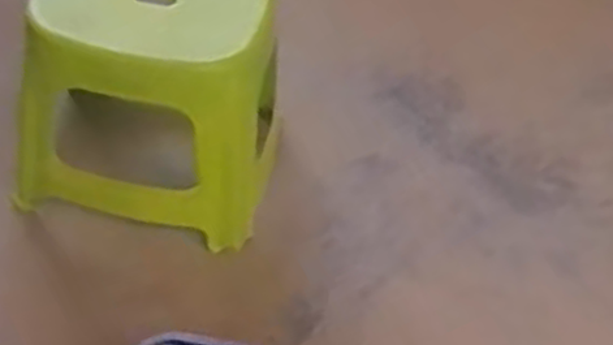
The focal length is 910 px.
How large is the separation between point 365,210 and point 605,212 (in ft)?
1.283

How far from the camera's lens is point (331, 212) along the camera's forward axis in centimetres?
143.0

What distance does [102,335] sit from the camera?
1.197 meters

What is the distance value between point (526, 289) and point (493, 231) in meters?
0.103

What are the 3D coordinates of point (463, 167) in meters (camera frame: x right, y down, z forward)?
(0.254, -0.009, 1.494)

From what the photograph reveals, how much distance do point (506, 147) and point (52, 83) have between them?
78.6cm

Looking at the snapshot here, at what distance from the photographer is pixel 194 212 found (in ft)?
4.133

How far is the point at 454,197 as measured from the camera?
4.802 feet

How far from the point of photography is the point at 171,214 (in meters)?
1.263

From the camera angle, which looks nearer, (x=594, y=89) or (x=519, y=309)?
(x=519, y=309)

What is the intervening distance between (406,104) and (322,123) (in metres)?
0.158

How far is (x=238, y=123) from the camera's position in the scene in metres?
1.200

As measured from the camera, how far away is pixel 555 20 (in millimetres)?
2149

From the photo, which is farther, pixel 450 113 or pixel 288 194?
pixel 450 113

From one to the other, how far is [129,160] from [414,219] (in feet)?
1.517

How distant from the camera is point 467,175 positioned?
1.484 m

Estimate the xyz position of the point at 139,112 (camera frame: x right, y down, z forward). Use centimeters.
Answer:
(-25.9, -9.3, 140.3)

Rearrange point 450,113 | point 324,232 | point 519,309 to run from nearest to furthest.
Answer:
point 519,309 → point 324,232 → point 450,113

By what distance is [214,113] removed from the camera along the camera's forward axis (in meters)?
1.144

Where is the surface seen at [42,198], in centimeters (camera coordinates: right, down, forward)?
(-37.7, 3.7, 128.2)

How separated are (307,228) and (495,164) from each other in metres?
0.344

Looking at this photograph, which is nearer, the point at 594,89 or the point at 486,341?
the point at 486,341

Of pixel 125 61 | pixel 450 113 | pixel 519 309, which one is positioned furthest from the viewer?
pixel 450 113
